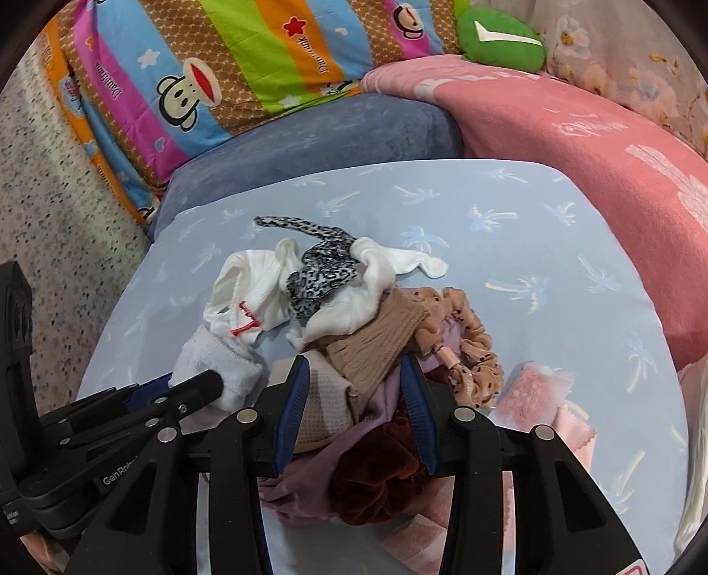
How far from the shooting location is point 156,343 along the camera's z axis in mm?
236

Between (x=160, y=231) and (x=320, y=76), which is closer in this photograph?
(x=160, y=231)

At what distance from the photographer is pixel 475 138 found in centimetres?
48.1

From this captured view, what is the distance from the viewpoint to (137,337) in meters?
0.252

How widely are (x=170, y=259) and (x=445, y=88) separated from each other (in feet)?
2.128

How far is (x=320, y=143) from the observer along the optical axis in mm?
506

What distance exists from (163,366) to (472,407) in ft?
0.861

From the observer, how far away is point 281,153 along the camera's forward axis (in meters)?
0.501

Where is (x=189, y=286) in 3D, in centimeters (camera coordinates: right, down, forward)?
(-19.1, -0.3, 28.1)

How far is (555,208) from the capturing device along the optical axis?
231 millimetres

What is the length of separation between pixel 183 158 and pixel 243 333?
30.47 inches

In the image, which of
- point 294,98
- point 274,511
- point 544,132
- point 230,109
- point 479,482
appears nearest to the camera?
point 479,482

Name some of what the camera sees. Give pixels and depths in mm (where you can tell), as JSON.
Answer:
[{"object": "striped monkey pillow", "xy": [220, 63]}, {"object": "maroon scrunchie", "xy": [377, 469], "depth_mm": 92}, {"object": "tan ribbed sock", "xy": [381, 336], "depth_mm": 133}]

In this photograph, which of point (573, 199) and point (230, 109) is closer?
point (573, 199)

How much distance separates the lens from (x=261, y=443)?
64 millimetres

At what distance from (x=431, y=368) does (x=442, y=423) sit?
0.171 ft

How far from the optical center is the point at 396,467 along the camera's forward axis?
3.59 inches

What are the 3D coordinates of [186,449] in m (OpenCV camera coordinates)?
(-0.049, 0.046, 0.059)
